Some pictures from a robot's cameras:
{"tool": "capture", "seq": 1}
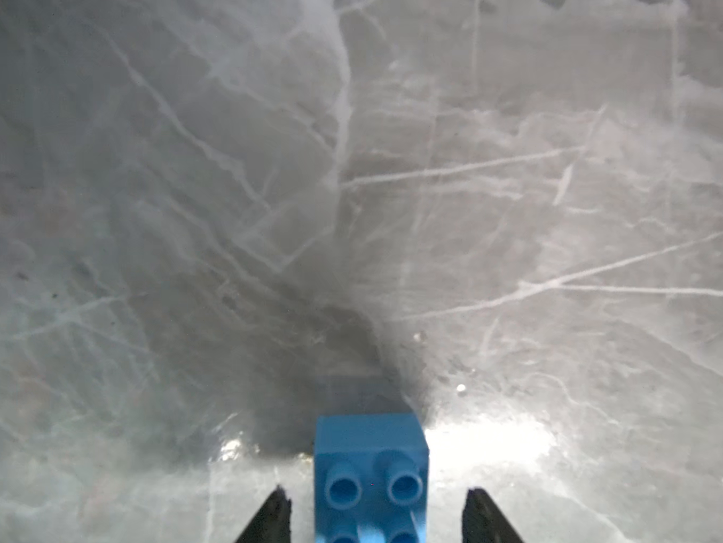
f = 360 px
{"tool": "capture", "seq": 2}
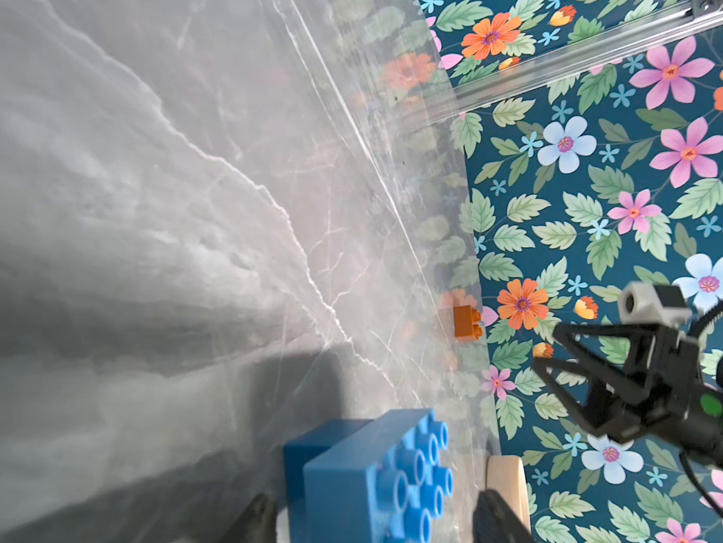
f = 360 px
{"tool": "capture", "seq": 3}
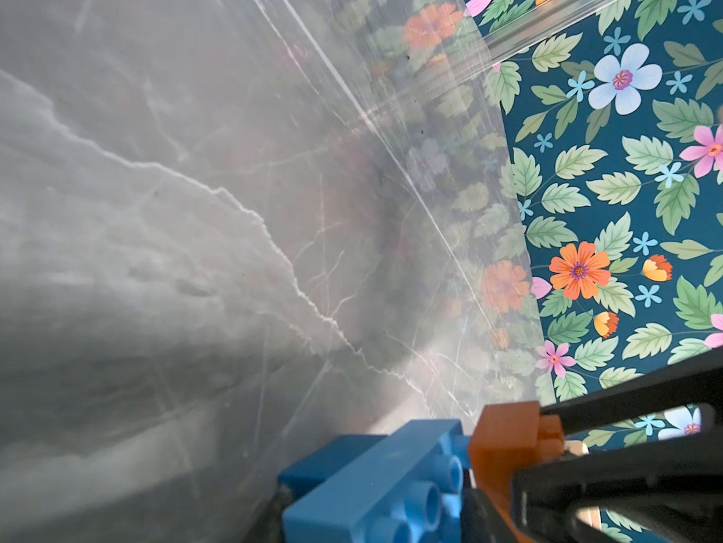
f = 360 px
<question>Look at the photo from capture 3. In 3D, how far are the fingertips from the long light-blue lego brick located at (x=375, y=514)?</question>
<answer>2.9 cm</answer>
